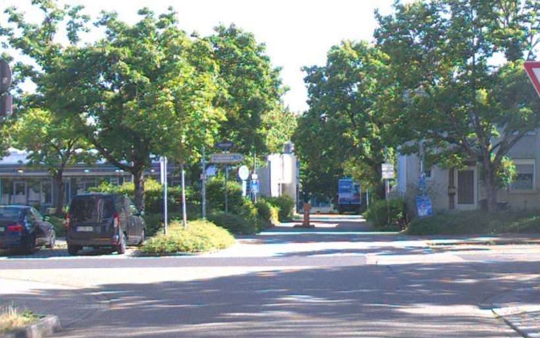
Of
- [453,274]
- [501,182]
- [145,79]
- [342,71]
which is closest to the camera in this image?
[453,274]

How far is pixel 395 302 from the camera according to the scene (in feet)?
51.3

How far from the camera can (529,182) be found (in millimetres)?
51334

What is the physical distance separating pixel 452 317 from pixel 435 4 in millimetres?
28050

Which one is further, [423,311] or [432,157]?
[432,157]

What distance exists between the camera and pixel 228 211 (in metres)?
43.6

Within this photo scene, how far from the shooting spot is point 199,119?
33062 mm

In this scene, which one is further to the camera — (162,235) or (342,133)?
(342,133)

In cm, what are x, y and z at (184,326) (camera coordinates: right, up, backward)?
(-105, -186, -1340)

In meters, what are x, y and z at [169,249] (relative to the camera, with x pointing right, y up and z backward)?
(-2.95, -2.28, -32.08)

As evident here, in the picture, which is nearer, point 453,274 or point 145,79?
point 453,274

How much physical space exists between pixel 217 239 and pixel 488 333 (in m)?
22.3

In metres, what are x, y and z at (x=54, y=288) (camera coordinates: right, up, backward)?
(-3.95, -2.10, -20.21)

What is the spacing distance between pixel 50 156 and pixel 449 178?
78.1ft

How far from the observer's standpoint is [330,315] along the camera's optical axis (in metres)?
14.0

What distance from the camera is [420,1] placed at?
133ft

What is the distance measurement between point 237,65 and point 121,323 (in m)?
30.1

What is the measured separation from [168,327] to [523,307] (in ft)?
16.0

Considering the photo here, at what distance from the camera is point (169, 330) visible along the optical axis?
13.1 m

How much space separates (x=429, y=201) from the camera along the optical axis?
51.4 m

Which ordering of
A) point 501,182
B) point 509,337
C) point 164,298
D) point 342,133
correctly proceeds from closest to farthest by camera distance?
point 509,337
point 164,298
point 501,182
point 342,133

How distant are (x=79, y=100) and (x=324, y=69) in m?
40.9

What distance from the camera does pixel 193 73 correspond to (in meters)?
39.4
